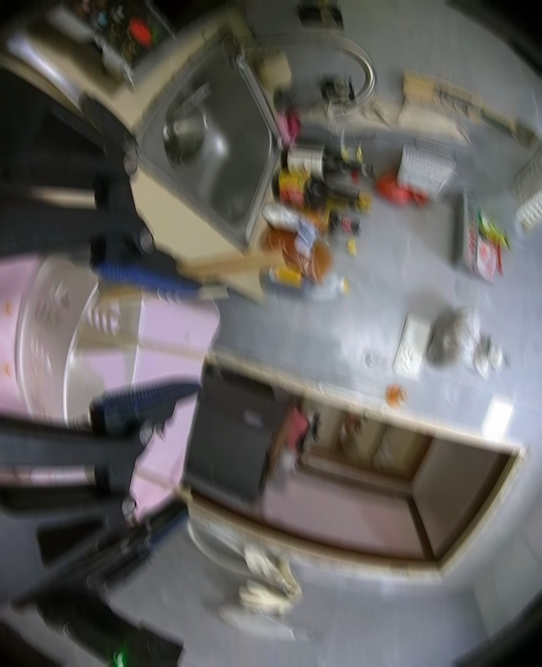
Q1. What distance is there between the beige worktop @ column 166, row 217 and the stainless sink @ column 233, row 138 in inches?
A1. 16.2 inches

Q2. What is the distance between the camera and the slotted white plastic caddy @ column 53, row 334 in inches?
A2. 5.9 inches

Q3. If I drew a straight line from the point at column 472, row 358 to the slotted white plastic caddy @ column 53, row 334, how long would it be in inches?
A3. 35.4 inches

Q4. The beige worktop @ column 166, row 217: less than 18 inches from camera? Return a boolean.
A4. true

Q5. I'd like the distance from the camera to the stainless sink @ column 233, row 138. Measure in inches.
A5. 21.0 inches

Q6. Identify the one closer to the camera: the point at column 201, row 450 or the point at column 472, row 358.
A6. the point at column 472, row 358

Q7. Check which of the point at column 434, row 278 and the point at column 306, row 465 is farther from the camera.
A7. the point at column 306, row 465

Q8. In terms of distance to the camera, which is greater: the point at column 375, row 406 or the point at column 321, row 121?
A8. the point at column 375, row 406

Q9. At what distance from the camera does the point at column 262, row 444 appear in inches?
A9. 47.4 inches

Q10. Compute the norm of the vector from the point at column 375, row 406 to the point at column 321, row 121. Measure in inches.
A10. 32.8 inches

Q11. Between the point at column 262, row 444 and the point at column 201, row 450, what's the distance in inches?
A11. 14.8 inches

